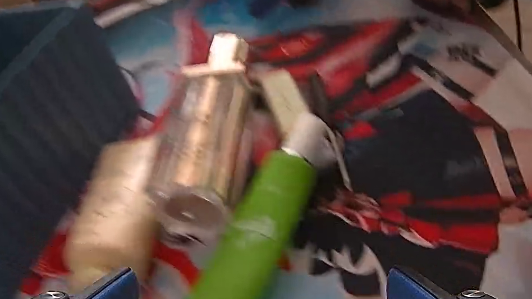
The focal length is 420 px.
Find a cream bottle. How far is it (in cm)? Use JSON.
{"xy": [117, 208], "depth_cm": 19.3}
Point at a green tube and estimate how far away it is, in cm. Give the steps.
Location: (240, 253)
Opposite edges: (210, 259), (267, 292)
Apparent size = √((267 − 210)² + (292 − 259)²) = 66 px
Real size ≈ 2.8 cm
Distance from the camera = focal length × real size ÷ apparent size = 420 × 2.8 ÷ 66 = 17.8 cm
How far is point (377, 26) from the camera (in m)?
0.292
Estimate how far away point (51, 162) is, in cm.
22.1
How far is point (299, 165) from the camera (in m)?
0.199
